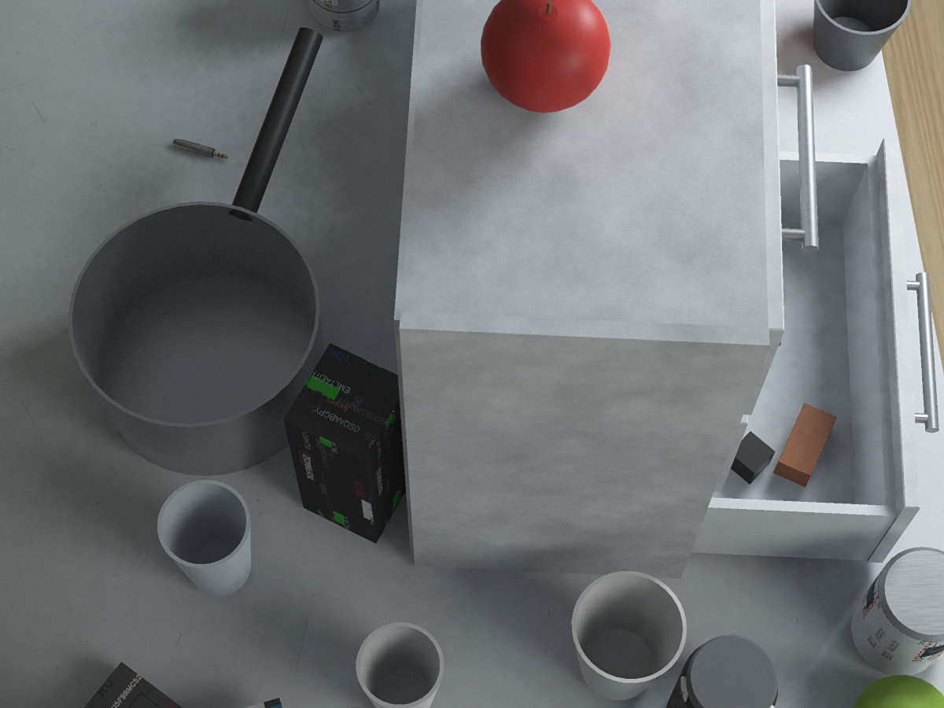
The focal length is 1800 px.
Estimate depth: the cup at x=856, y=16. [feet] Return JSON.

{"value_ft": 5.5}

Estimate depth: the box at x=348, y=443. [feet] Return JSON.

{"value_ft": 4.3}

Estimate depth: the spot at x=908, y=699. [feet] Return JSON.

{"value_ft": 4.4}

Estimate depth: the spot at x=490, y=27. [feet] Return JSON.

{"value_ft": 3.5}

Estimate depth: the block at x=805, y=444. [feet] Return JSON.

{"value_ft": 4.8}

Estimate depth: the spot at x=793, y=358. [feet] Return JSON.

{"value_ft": 5.0}

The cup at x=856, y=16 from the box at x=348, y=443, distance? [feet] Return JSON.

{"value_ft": 2.3}

